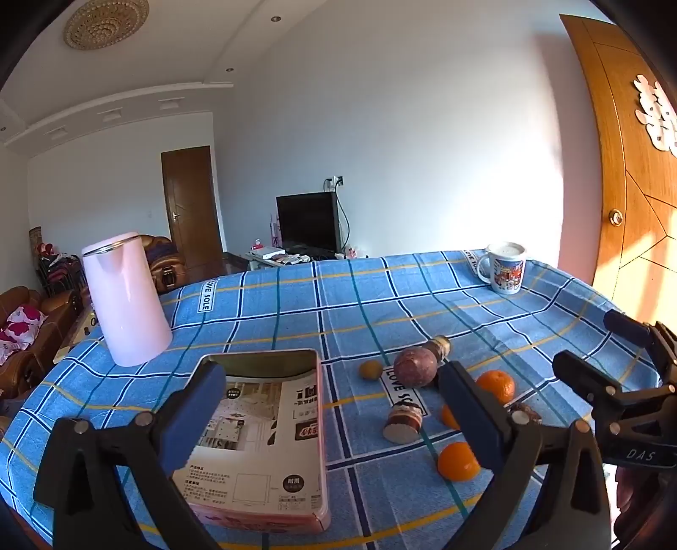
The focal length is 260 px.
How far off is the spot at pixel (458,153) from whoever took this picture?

approximately 107.3cm

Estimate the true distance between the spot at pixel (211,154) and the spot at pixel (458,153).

approximately 409.8cm

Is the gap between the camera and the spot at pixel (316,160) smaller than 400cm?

yes

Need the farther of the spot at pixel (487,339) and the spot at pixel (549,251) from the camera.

the spot at pixel (549,251)

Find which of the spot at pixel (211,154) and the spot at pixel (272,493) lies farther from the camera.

the spot at pixel (211,154)

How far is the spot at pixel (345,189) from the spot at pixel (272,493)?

approximately 183.7cm

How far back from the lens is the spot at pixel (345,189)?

approximately 176.5cm

